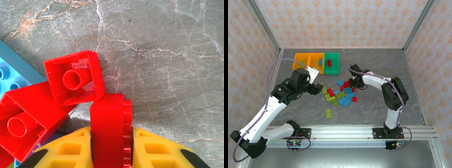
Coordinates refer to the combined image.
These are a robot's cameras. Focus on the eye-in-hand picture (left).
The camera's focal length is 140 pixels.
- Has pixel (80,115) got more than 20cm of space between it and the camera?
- No.
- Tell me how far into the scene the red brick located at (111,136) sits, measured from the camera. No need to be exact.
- Around 8cm.
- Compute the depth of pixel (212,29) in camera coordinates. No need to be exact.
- Roughly 9cm.
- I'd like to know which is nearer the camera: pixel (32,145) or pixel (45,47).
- pixel (32,145)
